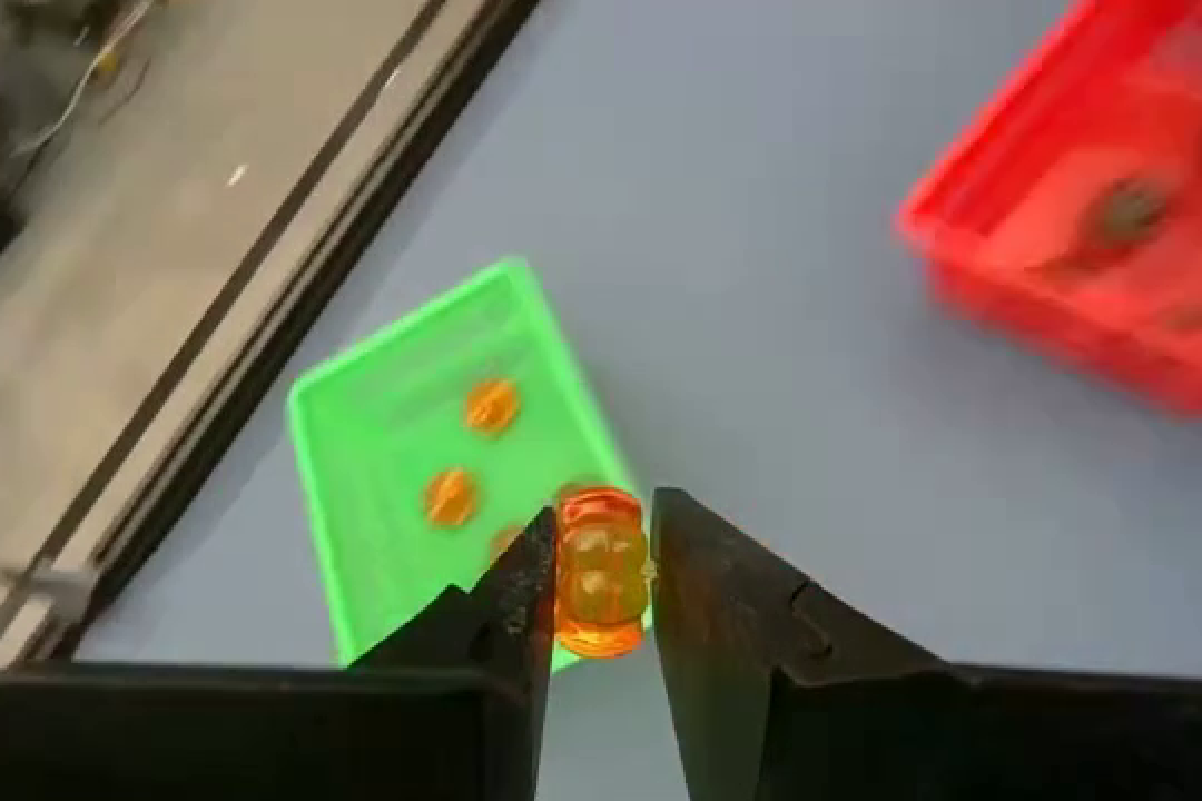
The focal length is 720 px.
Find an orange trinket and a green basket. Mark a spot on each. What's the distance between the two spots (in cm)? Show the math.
Orange trinket: at (597, 570), depth ≈ 9.3 cm
Green basket: at (379, 448), depth ≈ 33.6 cm
Offset in the image plane ≈ 7.3 cm
Depth offset = 33.6 − 9.3 = 24.3 cm
Straight-line distance = √(offset in the image plane² + depth offset²) = √(7.3² + 24.3²) = 25.4 cm
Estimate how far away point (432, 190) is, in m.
0.413
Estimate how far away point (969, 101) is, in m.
0.309
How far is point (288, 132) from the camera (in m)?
1.819
